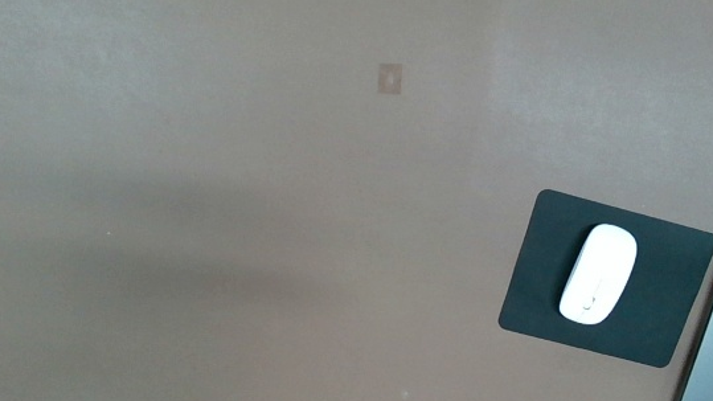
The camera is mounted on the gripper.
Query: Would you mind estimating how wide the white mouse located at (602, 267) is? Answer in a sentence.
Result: The span of the white mouse located at (602, 267) from edge to edge is 2.3 inches.
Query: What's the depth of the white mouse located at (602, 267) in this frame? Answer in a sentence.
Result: The white mouse located at (602, 267) lies at roughly 21.2 inches from the camera.
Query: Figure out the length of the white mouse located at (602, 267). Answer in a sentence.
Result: The object referred to as the white mouse located at (602, 267) is roughly 4.4 inches long.
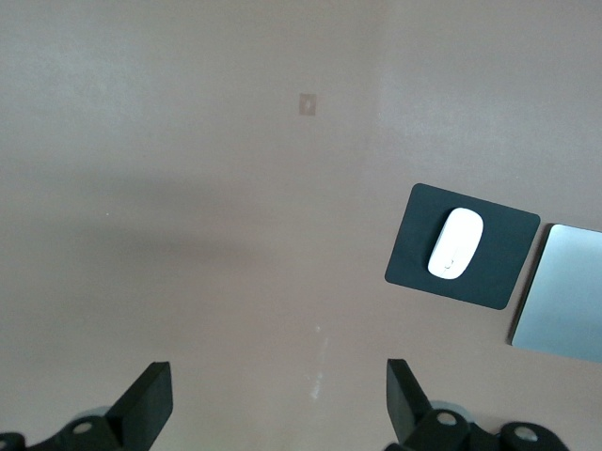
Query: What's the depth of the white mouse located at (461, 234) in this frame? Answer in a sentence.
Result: The white mouse located at (461, 234) lies at roughly 21.2 inches from the camera.
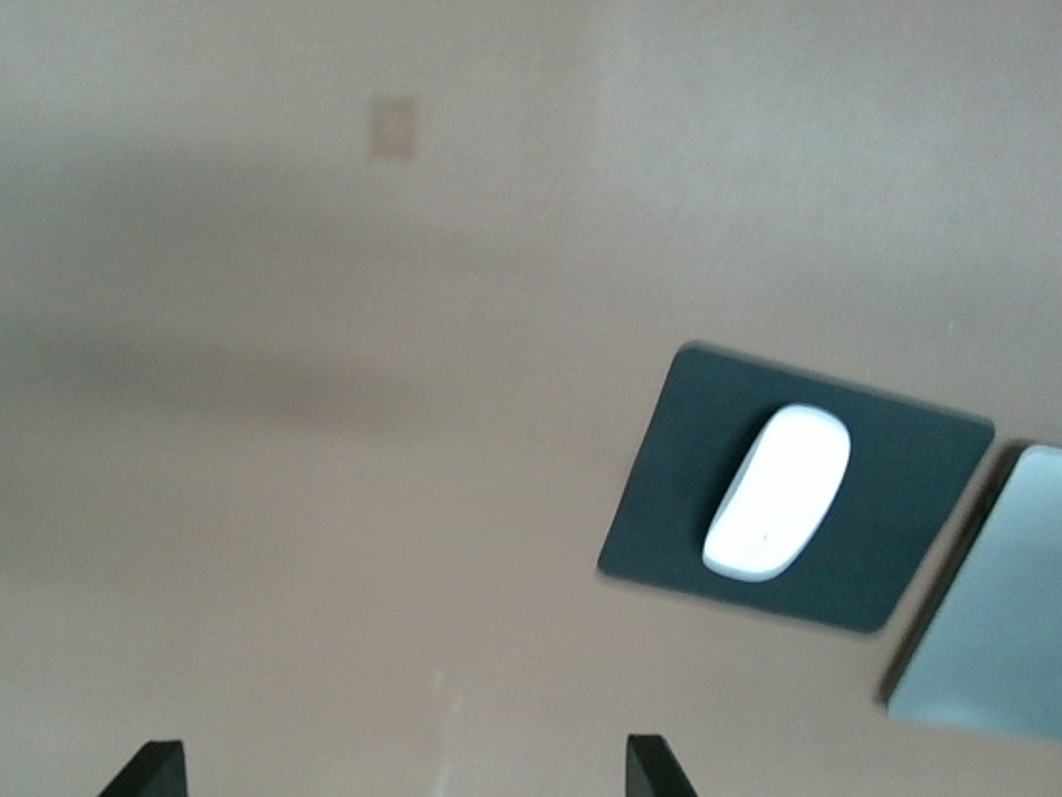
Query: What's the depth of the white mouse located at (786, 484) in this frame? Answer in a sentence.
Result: The white mouse located at (786, 484) lies at roughly 17.1 inches from the camera.
